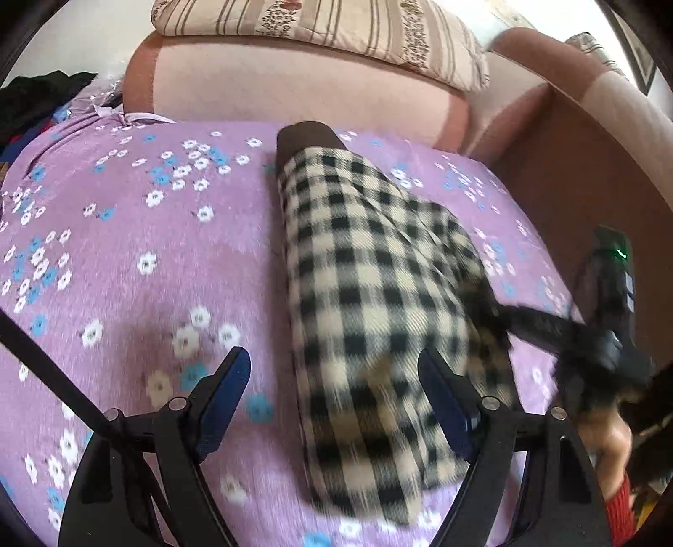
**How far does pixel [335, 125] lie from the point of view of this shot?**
464 millimetres

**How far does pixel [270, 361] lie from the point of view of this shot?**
190 millimetres

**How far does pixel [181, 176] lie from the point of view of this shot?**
269 millimetres

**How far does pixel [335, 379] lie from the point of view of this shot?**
135 millimetres

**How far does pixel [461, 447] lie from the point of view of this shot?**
66 millimetres

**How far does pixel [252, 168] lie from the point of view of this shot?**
309 millimetres

